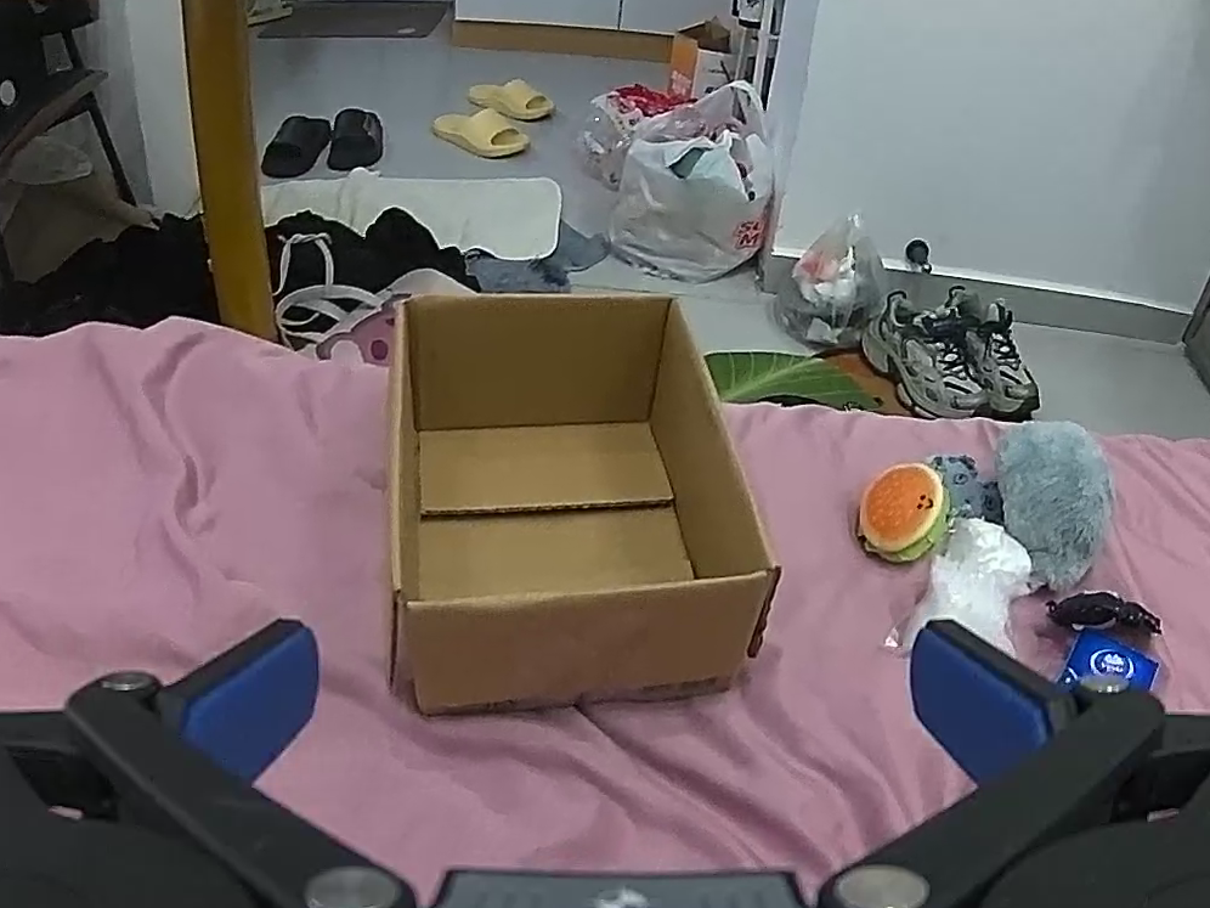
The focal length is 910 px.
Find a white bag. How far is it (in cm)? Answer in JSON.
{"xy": [694, 202], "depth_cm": 145.7}
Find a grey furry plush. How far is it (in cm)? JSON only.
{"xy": [1052, 471], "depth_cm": 46.9}
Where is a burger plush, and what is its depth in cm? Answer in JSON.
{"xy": [904, 509], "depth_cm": 49.7}
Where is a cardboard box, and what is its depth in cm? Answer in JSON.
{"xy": [580, 542], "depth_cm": 48.1}
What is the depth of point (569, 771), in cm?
38.7
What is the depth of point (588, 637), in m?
0.365
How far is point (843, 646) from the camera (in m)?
0.451
